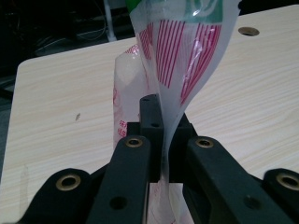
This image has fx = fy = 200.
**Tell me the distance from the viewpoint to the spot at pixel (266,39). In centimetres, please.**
Maybe 48.7cm.

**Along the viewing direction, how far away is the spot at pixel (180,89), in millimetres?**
About 86mm from the camera.

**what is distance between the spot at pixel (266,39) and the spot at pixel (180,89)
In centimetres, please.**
Somewhere around 50.8cm.

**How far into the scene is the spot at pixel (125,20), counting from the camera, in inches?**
74.4in.

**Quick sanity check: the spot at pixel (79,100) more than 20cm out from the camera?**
Yes

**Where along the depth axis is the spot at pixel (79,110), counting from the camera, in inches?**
Roughly 13.5in from the viewpoint.

